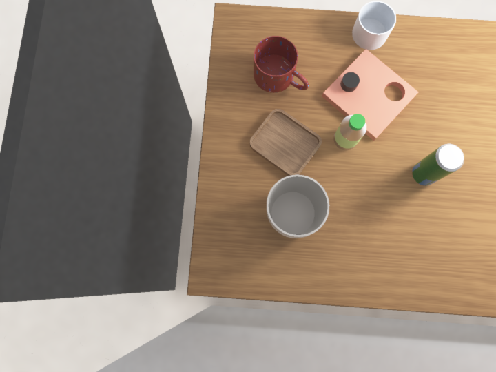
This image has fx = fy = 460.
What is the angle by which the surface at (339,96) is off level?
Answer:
Around 0 deg
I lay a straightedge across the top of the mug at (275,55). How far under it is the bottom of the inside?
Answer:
Around 7.6 cm
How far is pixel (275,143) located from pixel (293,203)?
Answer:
Around 13.5 cm
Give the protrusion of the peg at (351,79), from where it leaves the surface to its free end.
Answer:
Around 2.2 cm
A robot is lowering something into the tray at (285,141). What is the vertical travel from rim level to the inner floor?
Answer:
Around 1.0 cm
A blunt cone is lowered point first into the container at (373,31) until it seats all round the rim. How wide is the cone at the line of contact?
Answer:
Around 7.5 cm
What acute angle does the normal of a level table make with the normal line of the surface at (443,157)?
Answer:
Around 0 deg
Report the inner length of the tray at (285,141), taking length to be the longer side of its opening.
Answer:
Around 11.7 cm
